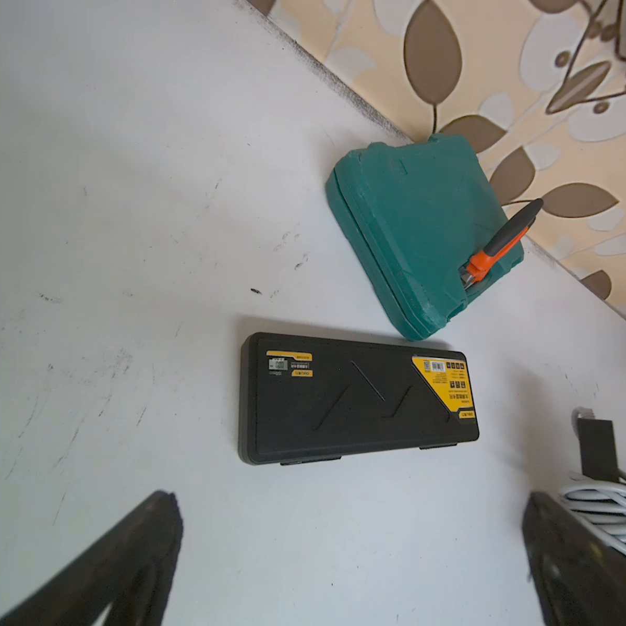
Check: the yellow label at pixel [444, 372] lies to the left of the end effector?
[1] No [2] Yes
[1]
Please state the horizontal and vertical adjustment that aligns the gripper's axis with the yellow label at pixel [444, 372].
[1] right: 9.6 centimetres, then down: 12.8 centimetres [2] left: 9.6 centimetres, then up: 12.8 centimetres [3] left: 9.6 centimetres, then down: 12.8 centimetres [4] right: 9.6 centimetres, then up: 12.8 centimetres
[1]
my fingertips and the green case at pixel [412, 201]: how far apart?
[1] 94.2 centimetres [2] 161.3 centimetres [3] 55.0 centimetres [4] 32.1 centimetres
[4]
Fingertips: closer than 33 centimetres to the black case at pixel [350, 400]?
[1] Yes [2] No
[1]
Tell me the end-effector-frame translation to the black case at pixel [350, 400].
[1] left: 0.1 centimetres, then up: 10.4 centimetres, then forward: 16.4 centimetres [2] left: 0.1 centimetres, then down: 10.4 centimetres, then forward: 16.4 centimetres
[2]
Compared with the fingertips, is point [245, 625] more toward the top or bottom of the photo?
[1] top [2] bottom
[2]
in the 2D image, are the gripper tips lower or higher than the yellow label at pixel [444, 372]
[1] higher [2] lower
[2]
